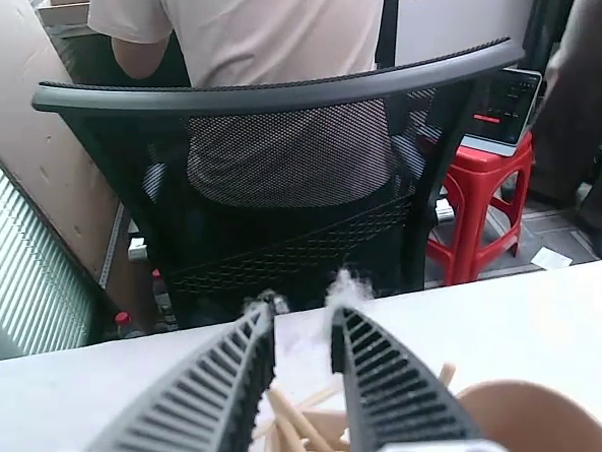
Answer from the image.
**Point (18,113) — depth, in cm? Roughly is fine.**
94 cm

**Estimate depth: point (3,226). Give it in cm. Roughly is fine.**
92 cm

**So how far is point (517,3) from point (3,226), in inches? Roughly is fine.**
81 in

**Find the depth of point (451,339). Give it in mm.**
434 mm

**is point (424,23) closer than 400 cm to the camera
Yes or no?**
yes

